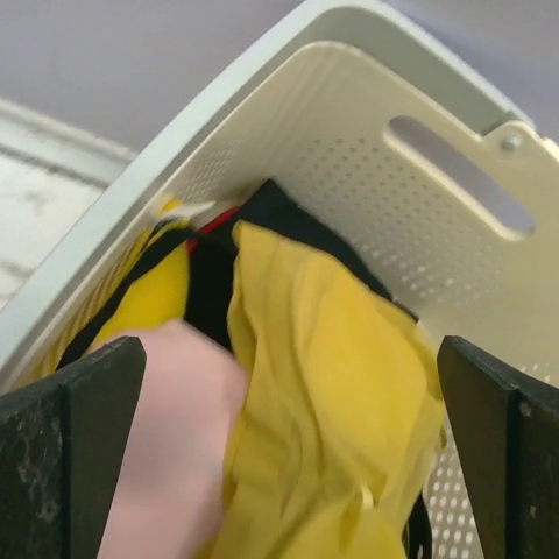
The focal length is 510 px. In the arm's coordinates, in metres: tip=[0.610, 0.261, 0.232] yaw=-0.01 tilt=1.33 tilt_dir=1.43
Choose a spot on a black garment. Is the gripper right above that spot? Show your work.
Black garment: pixel (216, 280)
Spot straight below the gripper: (215, 392)
Error right in the picture: about 0.002 m
Error up in the picture: about 0.058 m
Picture right, in the arm's axes = (cos(yaw), sin(yaw)) = (cos(-0.01), sin(-0.01)) = (1.000, -0.010)
Picture up, in the arm's axes = (-sin(yaw), cos(yaw)) = (0.010, 1.000)
Move = error right * picture right + error up * picture up = 0.002 * (1.000, -0.010) + 0.058 * (0.010, 1.000) = (0.003, 0.058) m
Goal = tip + move = (0.610, 0.261) + (0.003, 0.058) = (0.613, 0.319) m
Distance to move = sqrt(0.003^2 + 0.058^2) = 0.058 m
Lined up (within 0.02 m)? 0.058 >= 0.02, so no
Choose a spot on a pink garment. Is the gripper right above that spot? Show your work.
Pink garment: pixel (163, 443)
Spot straight below the gripper: (215, 392)
Error right in the picture: about -0.019 m
Error up in the picture: about -0.021 m
Picture right, in the arm's axes = (cos(yaw), sin(yaw)) = (cos(-0.01), sin(-0.01)) = (1.000, -0.010)
Picture up, in the arm's axes = (-sin(yaw), cos(yaw)) = (0.010, 1.000)
Move = error right * picture right + error up * picture up = -0.019 * (1.000, -0.010) + (-0.021) * (0.010, 1.000) = (-0.019, -0.021) m
Goal = tip + move = (0.610, 0.261) + (-0.019, -0.021) = (0.591, 0.240) m
Distance to move = sqrt((-0.019)^2 + (-0.021)^2) = 0.028 m
Lined up (within 0.02 m)? 0.028 >= 0.02, so no
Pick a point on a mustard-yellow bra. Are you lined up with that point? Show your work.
Mustard-yellow bra: pixel (326, 384)
Spot straight below the gripper: (215, 392)
Error right in the picture: about 0.048 m
Error up in the picture: about 0.005 m
Picture right, in the arm's axes = (cos(yaw), sin(yaw)) = (cos(-0.01), sin(-0.01)) = (1.000, -0.010)
Picture up, in the arm's axes = (-sin(yaw), cos(yaw)) = (0.010, 1.000)
Move = error right * picture right + error up * picture up = 0.048 * (1.000, -0.010) + 0.005 * (0.010, 1.000) = (0.048, 0.005) m
Goal = tip + move = (0.610, 0.261) + (0.048, 0.005) = (0.658, 0.266) m
Distance to move = sqrt(0.048^2 + 0.005^2) = 0.048 m
Lined up (within 0.02 m)? 0.048 >= 0.02, so no
